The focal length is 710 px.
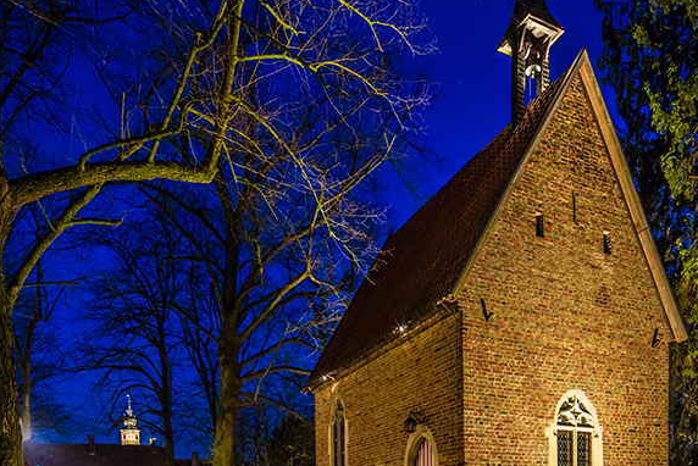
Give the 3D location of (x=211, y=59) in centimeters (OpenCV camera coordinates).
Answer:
(-215, -274, 1172)

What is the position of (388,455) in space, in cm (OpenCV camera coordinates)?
(91, 505, 1587)

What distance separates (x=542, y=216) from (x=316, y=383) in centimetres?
989

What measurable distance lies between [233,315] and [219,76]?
12.9 m

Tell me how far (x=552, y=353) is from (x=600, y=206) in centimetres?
354

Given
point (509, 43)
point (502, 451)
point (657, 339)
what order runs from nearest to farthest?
point (502, 451) → point (657, 339) → point (509, 43)

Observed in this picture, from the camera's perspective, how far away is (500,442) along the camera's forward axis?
12860mm

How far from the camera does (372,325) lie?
1755 cm

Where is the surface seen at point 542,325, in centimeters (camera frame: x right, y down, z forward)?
(386, 184, 1388)

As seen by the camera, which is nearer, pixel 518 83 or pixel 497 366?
pixel 497 366

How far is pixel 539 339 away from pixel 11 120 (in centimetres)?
1054

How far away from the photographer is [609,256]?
1501 cm

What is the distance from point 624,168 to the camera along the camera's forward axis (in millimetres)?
15416

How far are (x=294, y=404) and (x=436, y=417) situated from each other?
27141 millimetres

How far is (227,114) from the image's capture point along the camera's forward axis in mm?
9962

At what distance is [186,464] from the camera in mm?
77130

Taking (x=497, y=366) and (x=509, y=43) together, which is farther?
(x=509, y=43)

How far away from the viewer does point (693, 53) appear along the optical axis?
1676 cm

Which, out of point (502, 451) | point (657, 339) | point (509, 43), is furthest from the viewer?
point (509, 43)

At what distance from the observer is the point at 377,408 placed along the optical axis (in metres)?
16.8

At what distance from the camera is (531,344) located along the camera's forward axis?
44.8 feet

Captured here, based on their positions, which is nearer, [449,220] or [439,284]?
[439,284]

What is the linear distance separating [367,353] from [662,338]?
6.69m
